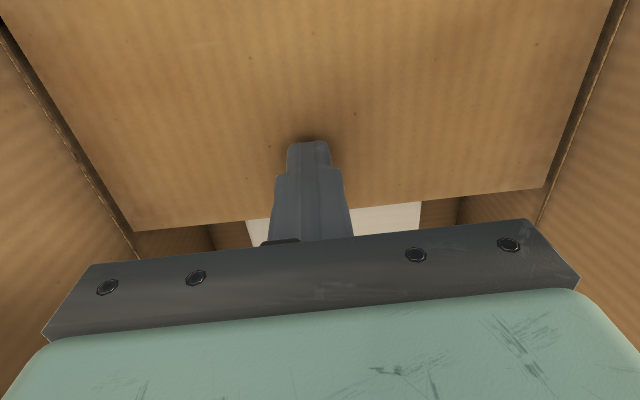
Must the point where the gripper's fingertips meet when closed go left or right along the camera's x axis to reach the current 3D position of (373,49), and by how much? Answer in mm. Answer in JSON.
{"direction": "right", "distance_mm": 29}

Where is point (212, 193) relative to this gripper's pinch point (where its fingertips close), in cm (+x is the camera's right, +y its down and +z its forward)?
(-5.7, 1.7, 2.0)

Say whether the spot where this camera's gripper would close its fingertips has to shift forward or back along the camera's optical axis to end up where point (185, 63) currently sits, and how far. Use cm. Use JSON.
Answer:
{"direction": "back", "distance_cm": 2.2}

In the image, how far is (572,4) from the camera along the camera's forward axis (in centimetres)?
13.4

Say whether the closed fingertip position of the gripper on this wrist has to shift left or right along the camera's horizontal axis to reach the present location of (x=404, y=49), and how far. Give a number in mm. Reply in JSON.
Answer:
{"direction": "right", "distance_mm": 43}

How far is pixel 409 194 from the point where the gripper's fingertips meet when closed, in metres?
0.067

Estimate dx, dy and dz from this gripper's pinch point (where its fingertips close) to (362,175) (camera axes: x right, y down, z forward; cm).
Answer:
(2.9, 0.7, 1.7)

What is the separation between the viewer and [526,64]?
0.487ft

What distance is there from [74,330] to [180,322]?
0.022 m

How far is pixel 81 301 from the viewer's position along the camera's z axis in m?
0.071

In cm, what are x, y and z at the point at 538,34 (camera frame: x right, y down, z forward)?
(9.7, -7.4, 14.1)

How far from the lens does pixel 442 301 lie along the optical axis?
0.061m

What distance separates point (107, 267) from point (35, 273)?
9.3cm

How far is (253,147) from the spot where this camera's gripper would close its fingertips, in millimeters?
31

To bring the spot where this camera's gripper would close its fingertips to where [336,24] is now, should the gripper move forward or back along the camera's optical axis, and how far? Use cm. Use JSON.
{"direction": "back", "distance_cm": 2.8}

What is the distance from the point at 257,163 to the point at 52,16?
0.102 metres

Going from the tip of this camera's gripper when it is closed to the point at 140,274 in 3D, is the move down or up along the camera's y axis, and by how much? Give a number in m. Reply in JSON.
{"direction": "down", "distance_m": 0.039}

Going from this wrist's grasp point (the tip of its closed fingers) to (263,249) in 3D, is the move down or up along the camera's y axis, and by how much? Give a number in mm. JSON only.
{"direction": "down", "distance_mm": 33}

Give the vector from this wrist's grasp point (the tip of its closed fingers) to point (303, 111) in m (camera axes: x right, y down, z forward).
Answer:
(-0.003, -0.023, -0.006)

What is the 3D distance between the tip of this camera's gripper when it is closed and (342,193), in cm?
5.1
